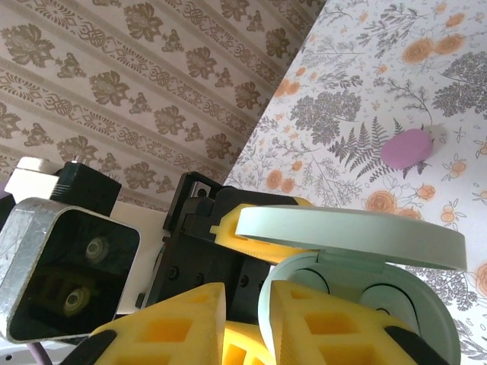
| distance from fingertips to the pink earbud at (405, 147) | 35.3 centimetres |
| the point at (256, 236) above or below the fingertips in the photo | above |
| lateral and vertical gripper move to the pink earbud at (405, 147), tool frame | 20.3 centimetres right, 4.6 centimetres down |
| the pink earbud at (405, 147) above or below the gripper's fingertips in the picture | above |
